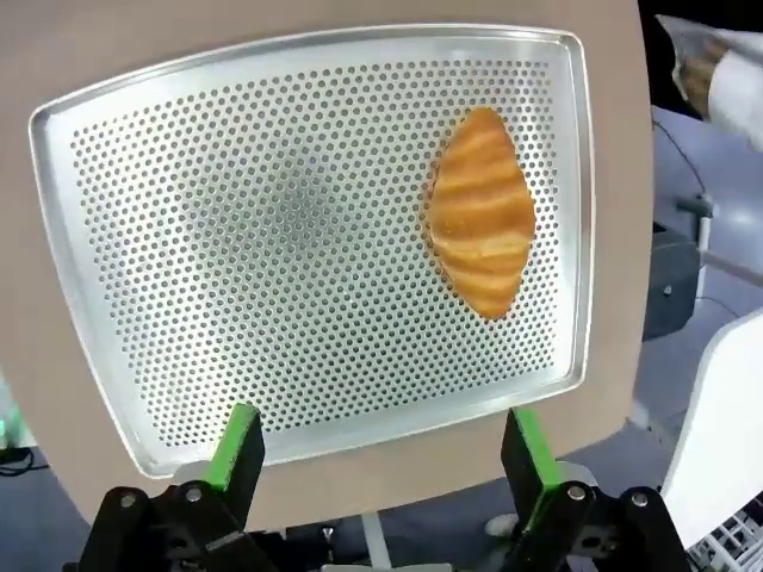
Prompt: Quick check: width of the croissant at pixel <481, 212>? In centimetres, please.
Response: 7.1 cm, roughly.

